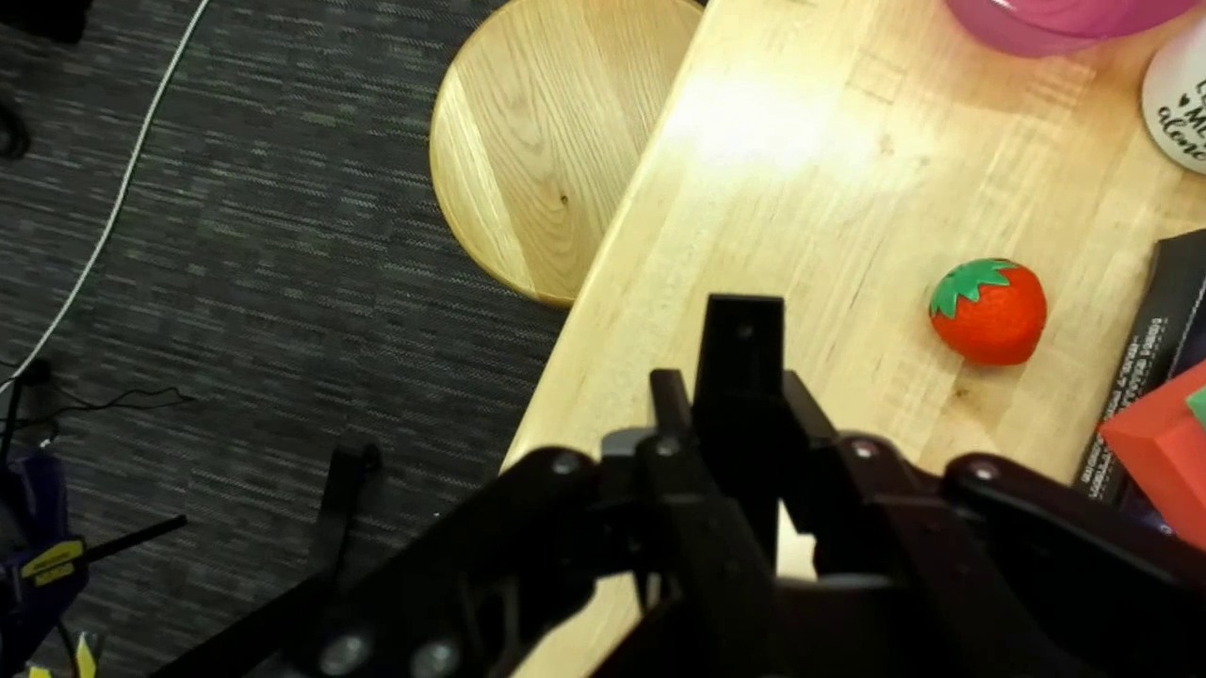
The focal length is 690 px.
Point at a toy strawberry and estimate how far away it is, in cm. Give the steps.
Location: (994, 316)
Endpoints: (987, 258), (987, 365)
Apparent size = 365 − 258 = 107 px
Real size ≈ 4.8 cm
Distance = focal length × real size / apparent size = 690 × 4.8 / 107 = 31.0 cm
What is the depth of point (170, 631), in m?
1.48
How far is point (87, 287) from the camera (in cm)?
152.6
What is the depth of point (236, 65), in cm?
150.3
